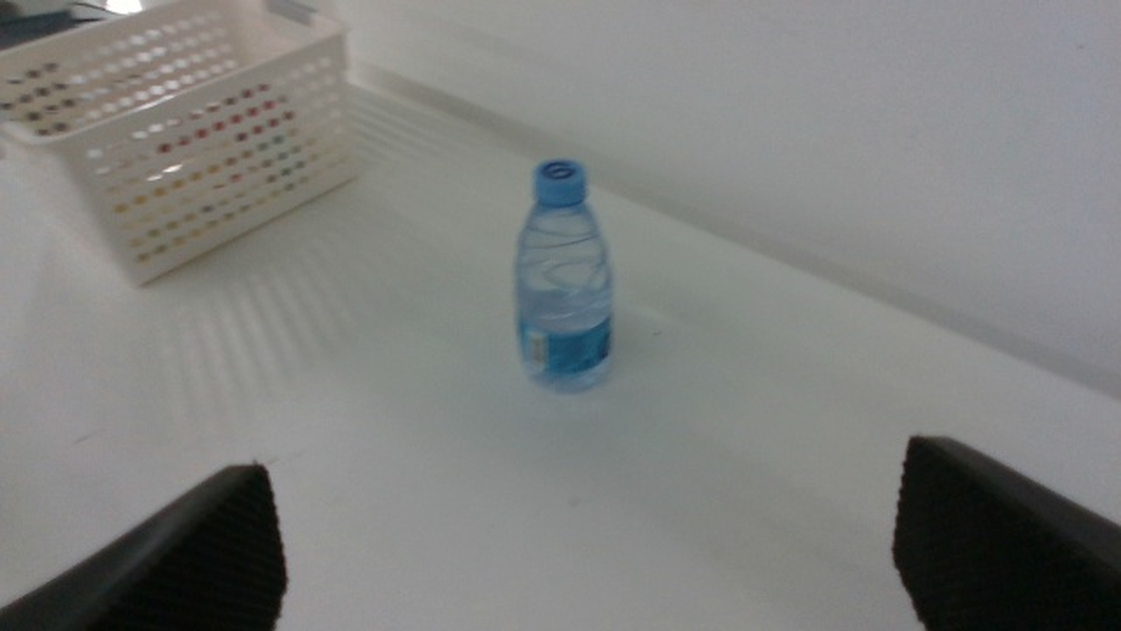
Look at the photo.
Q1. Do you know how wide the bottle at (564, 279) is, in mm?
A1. About 63 millimetres.

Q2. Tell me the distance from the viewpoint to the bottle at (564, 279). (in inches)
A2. About 19.9 inches.

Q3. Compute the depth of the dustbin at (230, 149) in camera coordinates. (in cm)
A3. About 65.7 centimetres.

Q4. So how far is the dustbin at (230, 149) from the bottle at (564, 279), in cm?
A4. About 33.3 centimetres.

